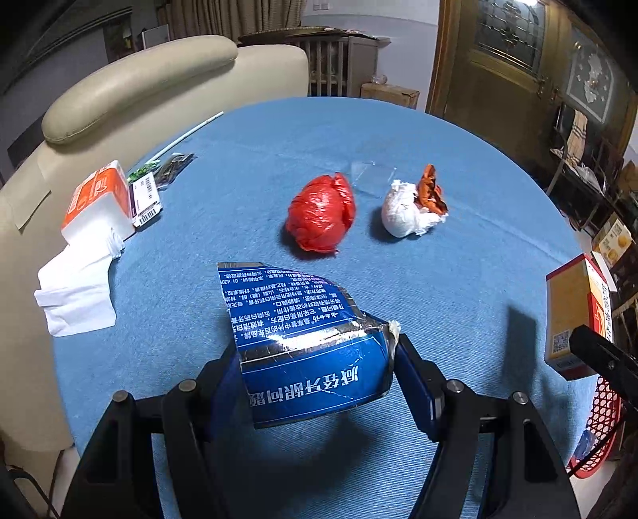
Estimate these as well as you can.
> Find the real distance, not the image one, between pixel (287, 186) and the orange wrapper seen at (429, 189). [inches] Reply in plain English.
Measured in 3D, the distance from pixel (287, 186) to the orange wrapper seen at (429, 189) is 6.3 inches.
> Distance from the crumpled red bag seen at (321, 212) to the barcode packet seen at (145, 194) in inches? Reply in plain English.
The barcode packet seen at (145, 194) and the crumpled red bag seen at (321, 212) are 10.0 inches apart.
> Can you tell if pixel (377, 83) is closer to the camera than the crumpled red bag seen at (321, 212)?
no
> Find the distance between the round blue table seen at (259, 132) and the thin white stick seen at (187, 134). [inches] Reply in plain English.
The real-world distance between the round blue table seen at (259, 132) and the thin white stick seen at (187, 134) is approximately 7.3 inches.
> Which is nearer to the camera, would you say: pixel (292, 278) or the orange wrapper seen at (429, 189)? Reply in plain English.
Weighing pixel (292, 278) against the orange wrapper seen at (429, 189) for camera distance, the nearer is pixel (292, 278).
